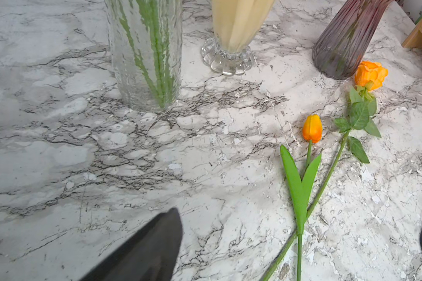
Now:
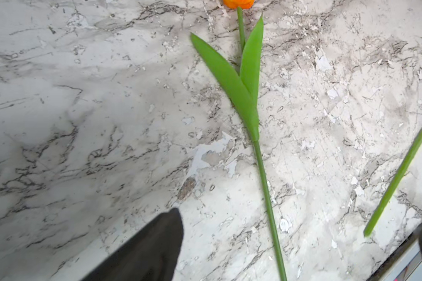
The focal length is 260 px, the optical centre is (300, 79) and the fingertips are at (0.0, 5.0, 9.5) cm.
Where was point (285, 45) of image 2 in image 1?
[338, 163]
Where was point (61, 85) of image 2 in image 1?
[215, 198]
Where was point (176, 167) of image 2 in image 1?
[277, 254]
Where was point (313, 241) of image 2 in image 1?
out of view
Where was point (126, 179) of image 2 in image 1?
[249, 262]
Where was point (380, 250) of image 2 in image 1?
out of view
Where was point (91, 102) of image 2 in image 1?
[229, 208]
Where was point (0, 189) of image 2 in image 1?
[188, 263]
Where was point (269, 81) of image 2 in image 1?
[330, 191]
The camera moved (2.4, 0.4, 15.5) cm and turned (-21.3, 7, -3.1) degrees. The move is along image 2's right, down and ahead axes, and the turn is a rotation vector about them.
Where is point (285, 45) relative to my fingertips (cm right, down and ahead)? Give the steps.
In image 1: (338, 163)
Lens distortion: small, but non-square pixels can throw off triangulation
Depth by eye: about 30.3 cm
Right of the camera: about -1.7 cm
Down from the camera: about -3.7 cm
Offset = (right, down, depth) - fingertips = (-1.7, -3.7, 30.3) - (0.0, 5.0, 9.5) = (-1.7, -8.7, 20.8) cm
Is that point where the fingertips would close? no
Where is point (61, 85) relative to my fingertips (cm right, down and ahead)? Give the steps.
In image 1: (215, 198)
Lens distortion: small
Without the rotation = (215, 198) rotated by (21.3, -7, 3.1) degrees = (184, 92)
Disparity in x = 184 - 61 = 123 px
Pixels from centre = 184 - 300 = -116 px
Depth = (focal length * move right - pixels from centre * move ahead) / disparity = (260 * 2.4 - (-116) * 15.5) / 123 = (624 - (-1798)) / 123 = 2422 / 123 = 19.7 cm
Right of the camera = (x - centre x) * depth / focal length = (61 - 300) * 19.7 / 260 = -18.1 cm
Down from the camera = (y - centre y) * depth / focal length = (85 - 79) * 19.7 / 260 = 0.5 cm
Offset = (right, down, depth) - fingertips = (-18.1, 0.5, 19.7) - (0.0, 5.0, 9.5) = (-18.1, -4.5, 10.2) cm
Is that point where the fingertips would close? no
